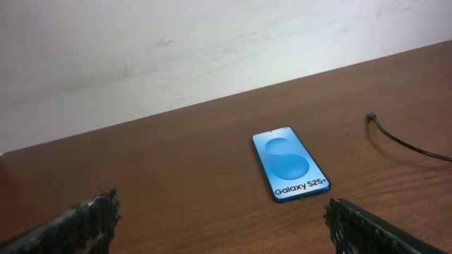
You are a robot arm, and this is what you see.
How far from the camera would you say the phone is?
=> about 31.3 centimeters
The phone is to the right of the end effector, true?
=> yep
